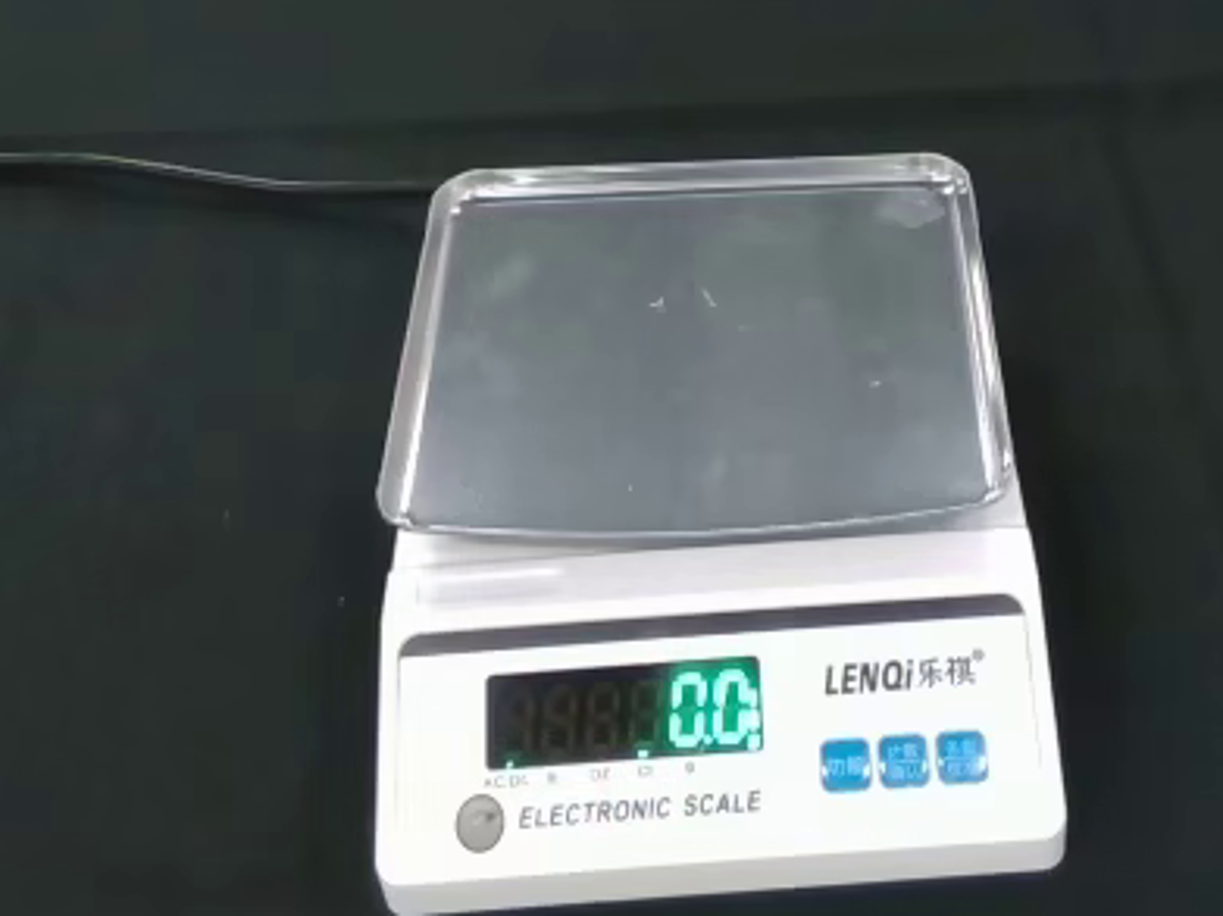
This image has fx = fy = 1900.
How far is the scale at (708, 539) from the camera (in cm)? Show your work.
Physical span ≈ 18.4 cm
Edges: (395, 547), (1022, 503)
Apparent span = √((1022 − 395)² + (547 − 503)²) = 629 px
Depth = focal length × physical span / apparent span = 1900 × 18.4 / 629 = 55.6 cm
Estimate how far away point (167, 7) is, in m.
0.866
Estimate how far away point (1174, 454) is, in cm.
65.6
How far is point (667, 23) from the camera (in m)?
0.853
